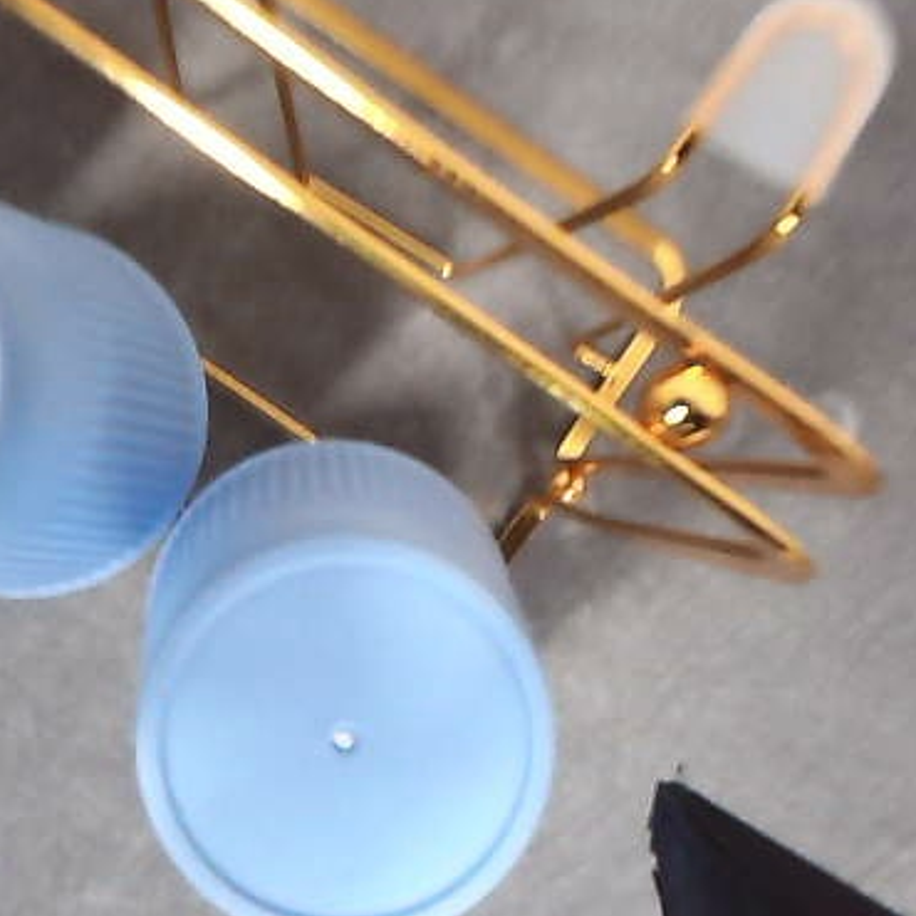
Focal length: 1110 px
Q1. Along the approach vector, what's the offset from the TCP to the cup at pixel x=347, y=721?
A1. 2.7cm

